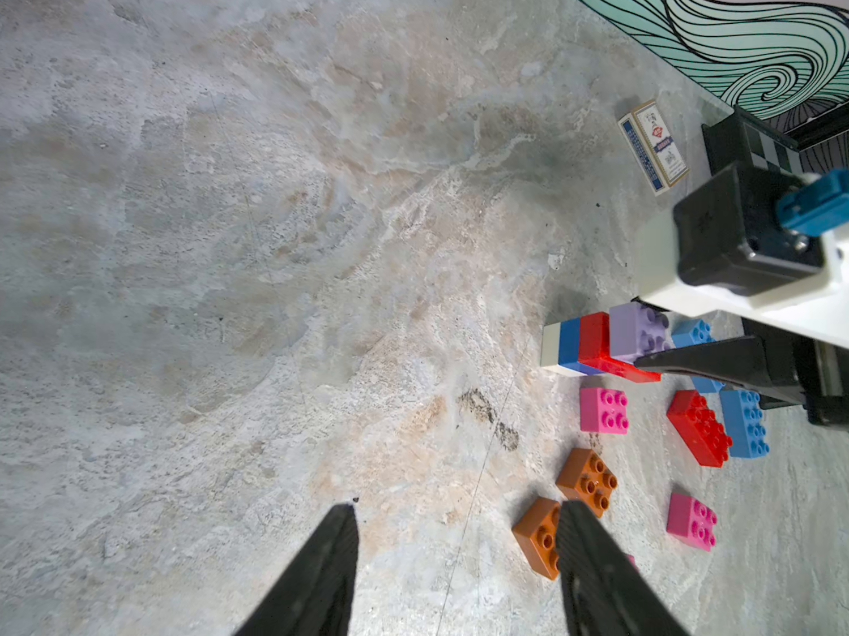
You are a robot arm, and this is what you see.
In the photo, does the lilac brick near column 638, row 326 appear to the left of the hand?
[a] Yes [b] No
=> [b] No
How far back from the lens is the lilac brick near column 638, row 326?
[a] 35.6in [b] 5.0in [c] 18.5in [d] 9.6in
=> [d] 9.6in
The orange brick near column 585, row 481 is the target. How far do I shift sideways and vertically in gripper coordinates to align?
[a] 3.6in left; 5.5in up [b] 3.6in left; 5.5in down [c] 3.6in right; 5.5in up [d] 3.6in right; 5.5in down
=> [d] 3.6in right; 5.5in down
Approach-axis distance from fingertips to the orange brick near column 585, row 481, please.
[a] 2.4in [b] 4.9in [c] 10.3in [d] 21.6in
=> [b] 4.9in
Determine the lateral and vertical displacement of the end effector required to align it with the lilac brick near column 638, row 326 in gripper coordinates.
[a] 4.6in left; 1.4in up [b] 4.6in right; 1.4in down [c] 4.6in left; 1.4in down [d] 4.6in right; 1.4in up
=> [b] 4.6in right; 1.4in down
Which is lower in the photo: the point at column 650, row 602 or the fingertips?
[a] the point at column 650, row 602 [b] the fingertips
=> [a] the point at column 650, row 602
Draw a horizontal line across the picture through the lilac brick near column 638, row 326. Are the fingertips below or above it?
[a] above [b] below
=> [b] below
